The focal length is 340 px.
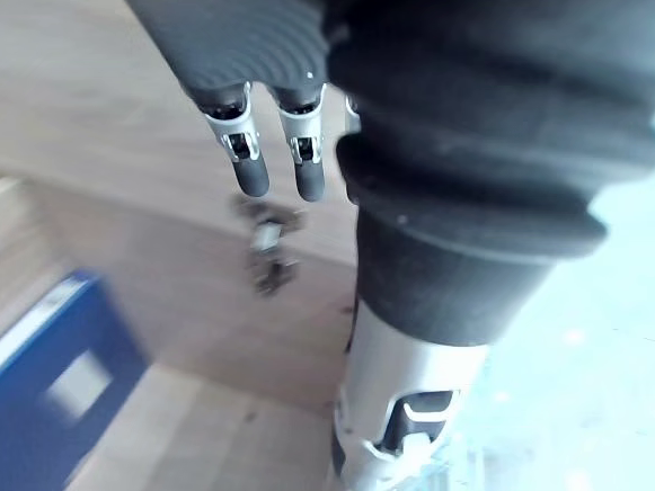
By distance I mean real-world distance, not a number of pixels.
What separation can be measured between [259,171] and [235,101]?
6.6cm

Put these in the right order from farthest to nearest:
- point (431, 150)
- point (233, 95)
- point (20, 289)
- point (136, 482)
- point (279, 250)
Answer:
point (136, 482)
point (20, 289)
point (279, 250)
point (233, 95)
point (431, 150)

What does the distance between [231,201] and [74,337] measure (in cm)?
27.6

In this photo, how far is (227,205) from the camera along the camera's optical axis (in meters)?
0.31

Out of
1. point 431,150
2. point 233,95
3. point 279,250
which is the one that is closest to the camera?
point 431,150

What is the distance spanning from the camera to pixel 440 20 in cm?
4.0

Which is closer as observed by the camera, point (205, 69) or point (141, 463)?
point (205, 69)

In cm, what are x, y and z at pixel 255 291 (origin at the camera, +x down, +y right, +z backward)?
(5.0, -7.7, -37.4)

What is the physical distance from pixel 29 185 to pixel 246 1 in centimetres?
40.6

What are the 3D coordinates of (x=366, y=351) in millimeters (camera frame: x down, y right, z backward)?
(31, 12, -97)

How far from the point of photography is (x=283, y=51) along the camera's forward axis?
0.07m

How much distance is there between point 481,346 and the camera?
0.06 meters

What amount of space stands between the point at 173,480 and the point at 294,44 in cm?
58.3

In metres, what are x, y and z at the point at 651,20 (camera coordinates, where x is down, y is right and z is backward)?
(-0.023, 0.033, -0.033)

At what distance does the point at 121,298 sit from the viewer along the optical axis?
18.17 inches

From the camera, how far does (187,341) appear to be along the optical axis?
19.59 inches

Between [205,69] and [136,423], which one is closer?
[205,69]

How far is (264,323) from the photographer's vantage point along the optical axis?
40.9 cm

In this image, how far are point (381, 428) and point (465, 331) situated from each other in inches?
3.14

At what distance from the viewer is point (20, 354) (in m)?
0.35

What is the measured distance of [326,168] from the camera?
0.826 feet

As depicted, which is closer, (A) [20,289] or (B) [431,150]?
(B) [431,150]
